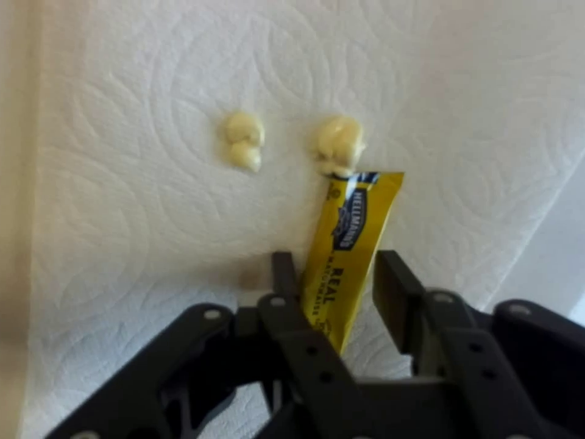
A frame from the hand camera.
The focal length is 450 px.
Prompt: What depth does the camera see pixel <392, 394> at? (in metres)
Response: 0.09 m

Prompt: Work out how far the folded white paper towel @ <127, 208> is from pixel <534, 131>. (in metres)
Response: 0.13 m

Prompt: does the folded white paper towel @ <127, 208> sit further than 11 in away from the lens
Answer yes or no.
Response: no

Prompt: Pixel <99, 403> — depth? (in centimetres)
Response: 8 cm

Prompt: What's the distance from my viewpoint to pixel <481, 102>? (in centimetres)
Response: 14 cm

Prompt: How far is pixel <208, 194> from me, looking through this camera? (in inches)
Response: 6 in

